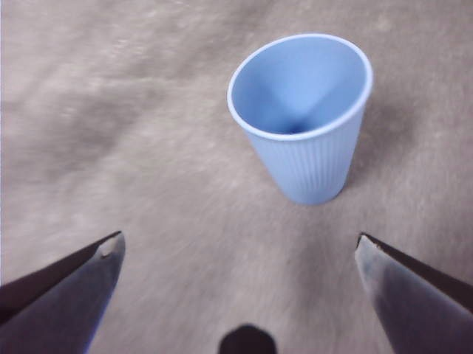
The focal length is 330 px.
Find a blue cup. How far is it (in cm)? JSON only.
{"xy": [298, 95], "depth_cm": 24.8}
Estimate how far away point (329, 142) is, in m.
0.18
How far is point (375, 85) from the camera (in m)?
0.31
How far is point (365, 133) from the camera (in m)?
0.29
